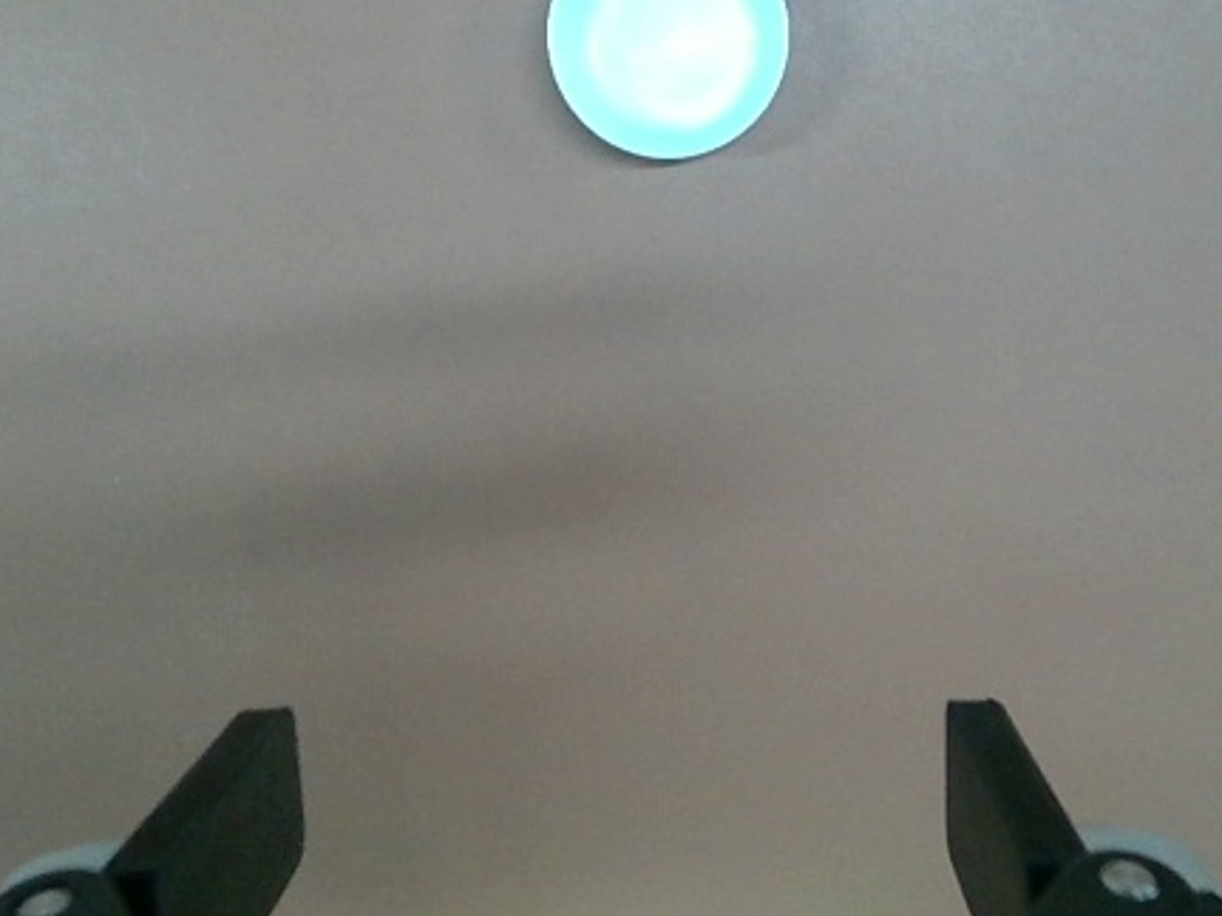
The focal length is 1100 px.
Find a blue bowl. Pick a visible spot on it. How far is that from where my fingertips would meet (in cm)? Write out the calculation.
Where the fingertips would meet: at (623, 721), depth: about 16.4 cm
Blue bowl: at (667, 32), depth: about 58.4 cm
Ahead = object depth - fingertip depth = 58.4 - 16.4 = 42.0 cm
Right of the fingertips: about -0.4 cm
Down from the fingertips: about -21.4 cm
Straight-line distance = sqrt(ahead^2 + right^2 + down^2) = sqrt(42.0^2 + (-0.4)^2 + (-21.4)^2) = 47.1 cm
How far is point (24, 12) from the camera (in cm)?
59.1
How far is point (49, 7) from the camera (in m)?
0.590
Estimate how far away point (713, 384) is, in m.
0.618
